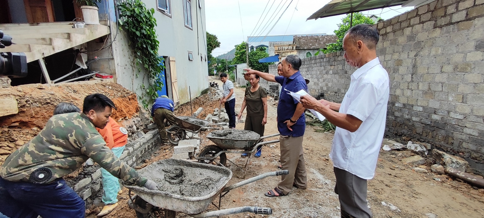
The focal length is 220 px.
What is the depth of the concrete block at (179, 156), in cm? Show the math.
Edges: (171, 157), (188, 155)
Physical size ≈ 32.3 cm
Apparent size = √((188 - 171)² + (157 - 155)²) = 17 px
Distance from the camera = focal length × physical size / apparent size = 220 × 32.3 / 17 = 418.0 cm
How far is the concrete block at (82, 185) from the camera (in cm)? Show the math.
Edges: (74, 189), (91, 177)
Physical size ≈ 30.1 cm
Apparent size = √((91 - 74)² + (189 - 177)²) = 21 px
Distance from the camera = focal length × physical size / apparent size = 220 × 30.1 / 21 = 315.3 cm
